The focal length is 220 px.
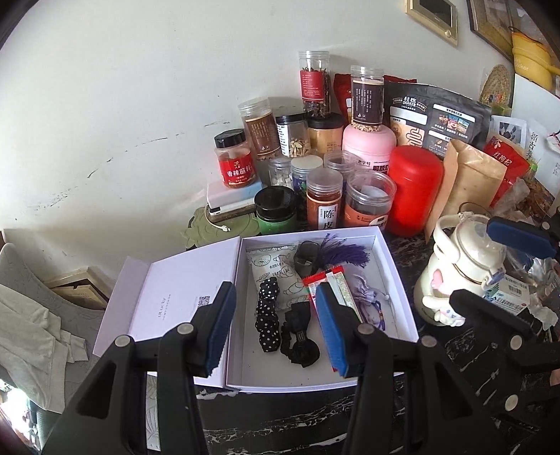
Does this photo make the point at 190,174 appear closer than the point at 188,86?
No

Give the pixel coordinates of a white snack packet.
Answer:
(276, 268)

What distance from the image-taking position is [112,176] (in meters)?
0.390

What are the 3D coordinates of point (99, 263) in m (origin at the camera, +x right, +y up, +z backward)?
(-0.587, -0.119, -0.527)

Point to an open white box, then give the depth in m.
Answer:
(395, 280), 0.268 m

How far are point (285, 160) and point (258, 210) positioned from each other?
117 mm

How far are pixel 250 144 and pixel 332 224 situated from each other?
0.715 feet

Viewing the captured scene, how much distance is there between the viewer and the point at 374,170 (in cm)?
37.3

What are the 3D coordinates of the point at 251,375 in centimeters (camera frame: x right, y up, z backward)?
(-3.7, -19.5, -24.0)

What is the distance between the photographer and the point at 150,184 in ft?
1.430

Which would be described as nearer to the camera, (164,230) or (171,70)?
(171,70)

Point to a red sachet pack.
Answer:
(324,276)

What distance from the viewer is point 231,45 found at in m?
0.299

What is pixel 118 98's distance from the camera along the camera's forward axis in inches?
11.45

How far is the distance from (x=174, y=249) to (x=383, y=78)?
0.646 m

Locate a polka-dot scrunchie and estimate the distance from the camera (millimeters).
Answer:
(266, 318), 266 millimeters

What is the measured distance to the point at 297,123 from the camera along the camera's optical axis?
0.372m

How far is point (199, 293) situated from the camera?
0.950ft

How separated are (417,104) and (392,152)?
134 mm

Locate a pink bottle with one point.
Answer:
(369,146)

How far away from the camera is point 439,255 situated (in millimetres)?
214

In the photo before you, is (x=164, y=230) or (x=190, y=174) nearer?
(x=190, y=174)

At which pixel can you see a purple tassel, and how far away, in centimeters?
(345,253), 35.8 centimeters
